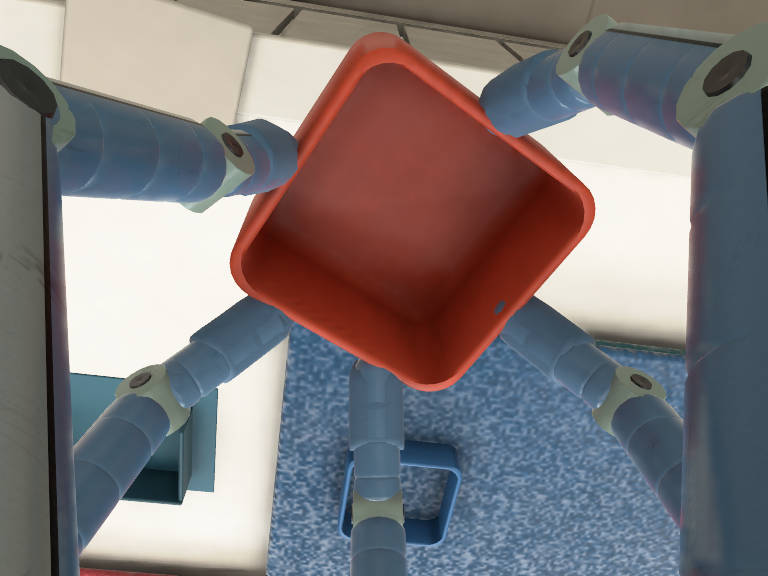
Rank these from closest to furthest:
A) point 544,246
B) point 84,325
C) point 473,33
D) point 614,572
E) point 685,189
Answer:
point 544,246 → point 685,189 → point 84,325 → point 614,572 → point 473,33

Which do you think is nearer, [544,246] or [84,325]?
[544,246]

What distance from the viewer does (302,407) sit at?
15.60 inches

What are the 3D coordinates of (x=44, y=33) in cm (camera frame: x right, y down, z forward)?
(-16.1, -12.1, 31.3)

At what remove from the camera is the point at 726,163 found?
0.208 feet

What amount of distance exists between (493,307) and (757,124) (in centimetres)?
11.7

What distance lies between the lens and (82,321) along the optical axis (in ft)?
1.28

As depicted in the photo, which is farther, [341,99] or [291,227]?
[291,227]

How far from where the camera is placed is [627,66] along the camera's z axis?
0.10 metres

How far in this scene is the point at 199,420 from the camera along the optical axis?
0.43 meters

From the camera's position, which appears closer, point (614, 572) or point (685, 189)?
point (685, 189)

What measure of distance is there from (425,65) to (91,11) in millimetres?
229

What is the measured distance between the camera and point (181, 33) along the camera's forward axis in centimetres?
30.9

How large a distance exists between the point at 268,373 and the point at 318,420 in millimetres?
43

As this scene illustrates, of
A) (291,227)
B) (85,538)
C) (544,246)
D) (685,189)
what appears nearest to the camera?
(85,538)

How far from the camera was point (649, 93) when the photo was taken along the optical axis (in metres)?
0.09

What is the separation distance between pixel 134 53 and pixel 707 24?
102.5 cm

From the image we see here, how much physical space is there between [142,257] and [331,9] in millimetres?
749

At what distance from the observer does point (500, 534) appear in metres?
0.45

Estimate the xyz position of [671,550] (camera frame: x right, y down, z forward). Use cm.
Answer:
(20.2, 18.4, 46.3)

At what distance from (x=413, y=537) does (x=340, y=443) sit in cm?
8.2

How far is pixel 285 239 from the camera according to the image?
198 millimetres

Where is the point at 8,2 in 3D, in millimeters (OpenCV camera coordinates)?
(-174, -132, 306)
